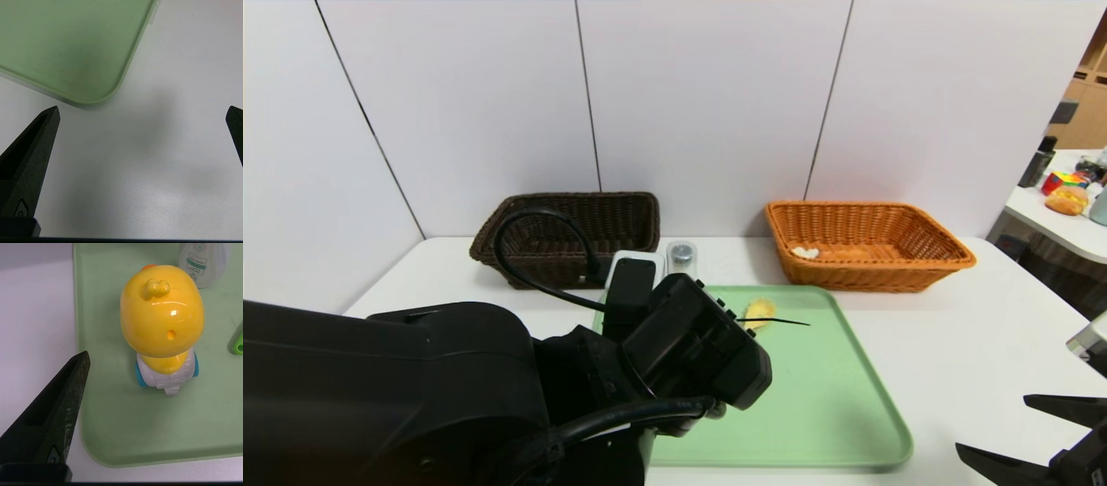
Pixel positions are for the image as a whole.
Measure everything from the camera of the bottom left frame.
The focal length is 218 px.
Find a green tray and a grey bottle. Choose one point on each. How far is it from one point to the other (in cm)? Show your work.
Green tray: pixel (207, 419), depth ≈ 20.4 cm
Grey bottle: pixel (204, 263), depth ≈ 18.7 cm
Difference in the image plane ≈ 13.9 cm
Depth difference = 20.4 − 18.7 = 1.7 cm
Distance = √(difference in the image plane² + depth difference²) = √(13.9² + 1.7²) = 14.0 cm
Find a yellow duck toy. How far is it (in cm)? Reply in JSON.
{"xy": [161, 314], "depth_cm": 10.5}
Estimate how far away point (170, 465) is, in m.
0.200
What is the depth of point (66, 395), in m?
0.087
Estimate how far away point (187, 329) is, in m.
0.109
